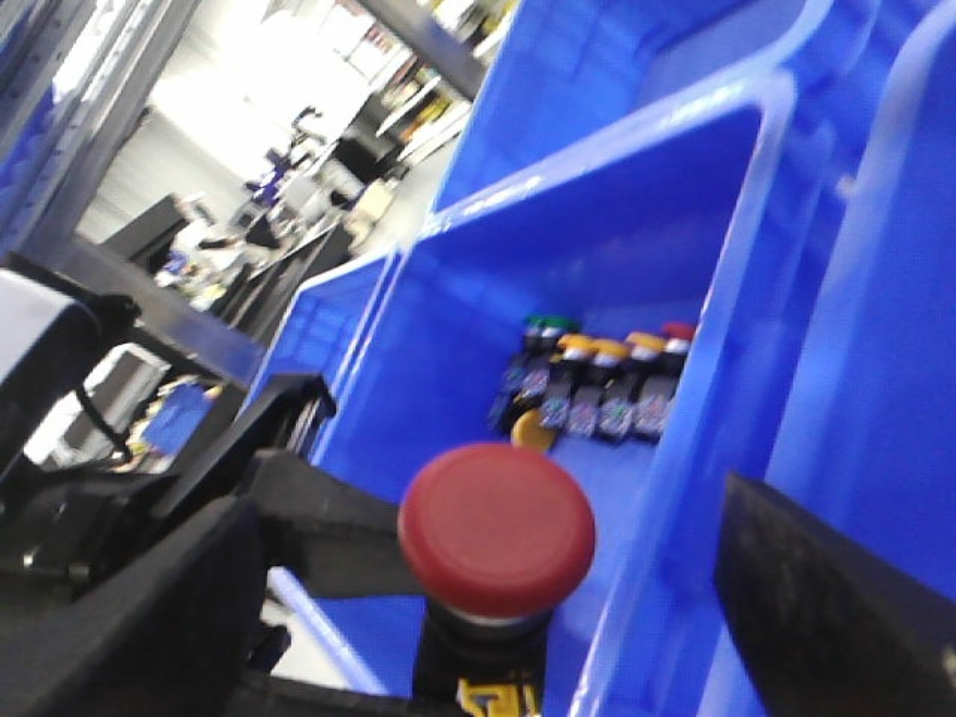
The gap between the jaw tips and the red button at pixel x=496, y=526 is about 2 cm.
